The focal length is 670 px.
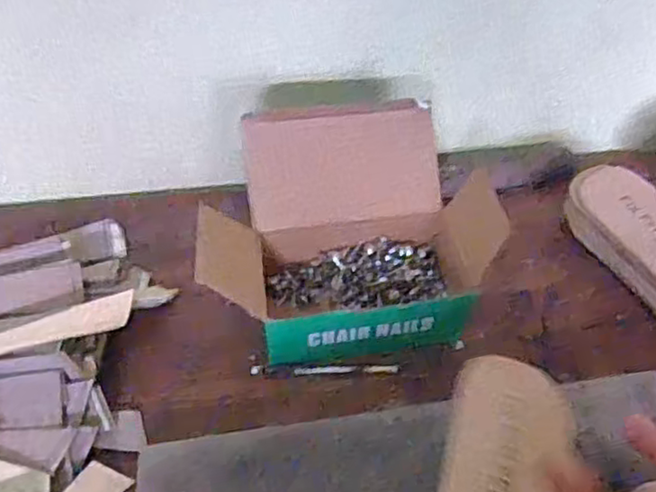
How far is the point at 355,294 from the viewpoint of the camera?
1.352 feet

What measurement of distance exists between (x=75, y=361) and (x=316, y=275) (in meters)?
0.152

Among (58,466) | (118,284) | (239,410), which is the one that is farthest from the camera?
(118,284)

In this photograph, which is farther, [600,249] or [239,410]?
[600,249]

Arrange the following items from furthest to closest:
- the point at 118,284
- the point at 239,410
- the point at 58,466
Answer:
the point at 118,284
the point at 239,410
the point at 58,466

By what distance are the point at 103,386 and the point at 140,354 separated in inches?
1.13

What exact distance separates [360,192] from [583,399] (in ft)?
0.591

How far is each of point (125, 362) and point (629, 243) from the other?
0.319 m

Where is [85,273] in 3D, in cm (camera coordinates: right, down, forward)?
(-15.1, 1.8, 42.4)

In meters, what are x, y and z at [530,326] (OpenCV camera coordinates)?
(0.131, 0.052, 0.428)

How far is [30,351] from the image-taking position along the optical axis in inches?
14.65

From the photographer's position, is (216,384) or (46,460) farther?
(216,384)

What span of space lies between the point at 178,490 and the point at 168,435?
4.8cm

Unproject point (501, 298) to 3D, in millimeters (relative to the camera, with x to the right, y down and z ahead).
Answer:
(115, 35, 440)

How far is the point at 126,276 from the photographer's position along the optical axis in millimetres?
436

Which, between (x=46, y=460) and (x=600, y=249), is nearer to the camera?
(x=46, y=460)

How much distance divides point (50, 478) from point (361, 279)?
202mm

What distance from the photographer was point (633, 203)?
1.428ft

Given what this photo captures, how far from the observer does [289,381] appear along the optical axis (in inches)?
15.55

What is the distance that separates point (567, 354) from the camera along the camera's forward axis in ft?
1.364

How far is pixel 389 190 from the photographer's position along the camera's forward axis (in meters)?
0.422

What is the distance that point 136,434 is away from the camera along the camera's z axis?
0.369 meters

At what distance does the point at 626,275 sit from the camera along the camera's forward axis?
1.408 feet
